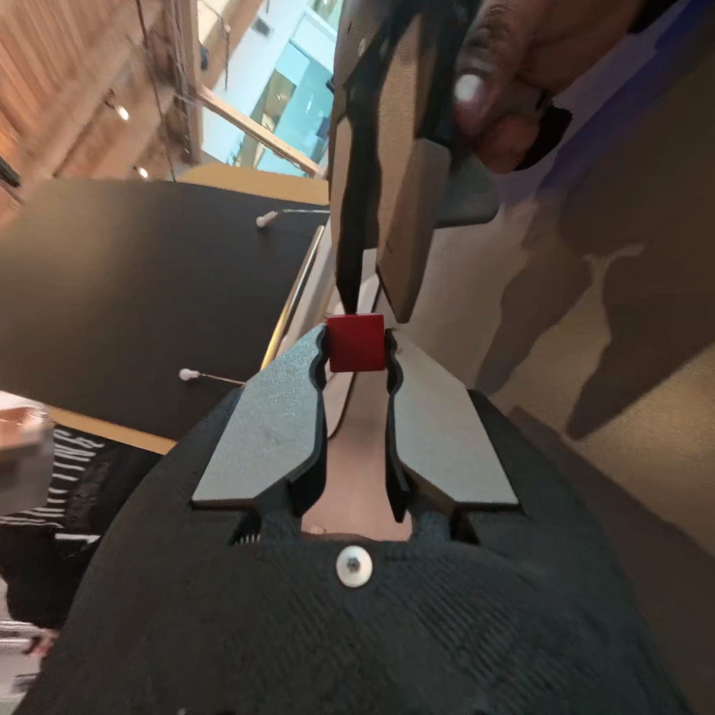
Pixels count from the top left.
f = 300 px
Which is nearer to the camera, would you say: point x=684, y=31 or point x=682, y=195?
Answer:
point x=682, y=195
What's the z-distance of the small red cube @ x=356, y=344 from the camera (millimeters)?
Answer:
134 millimetres
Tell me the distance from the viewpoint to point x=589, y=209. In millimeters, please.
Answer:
161 millimetres
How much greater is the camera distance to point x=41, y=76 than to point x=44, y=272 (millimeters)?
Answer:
2617 millimetres
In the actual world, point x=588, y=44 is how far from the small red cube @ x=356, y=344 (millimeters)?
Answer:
175 millimetres
